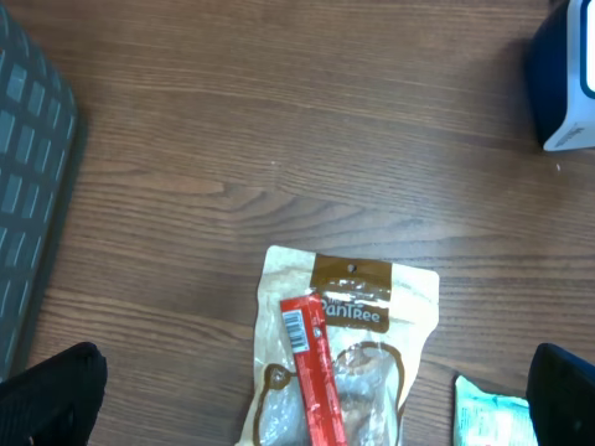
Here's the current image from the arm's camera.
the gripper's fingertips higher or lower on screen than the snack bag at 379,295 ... lower
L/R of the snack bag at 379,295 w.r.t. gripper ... right
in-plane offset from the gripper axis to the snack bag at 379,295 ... 2.3 in right and 5.2 in down
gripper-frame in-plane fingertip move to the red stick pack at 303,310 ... 0.3 in left and 5.3 in down
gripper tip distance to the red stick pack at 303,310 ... 9.2 in
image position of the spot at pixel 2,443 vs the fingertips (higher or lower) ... lower
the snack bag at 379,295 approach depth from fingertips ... 8.3 in
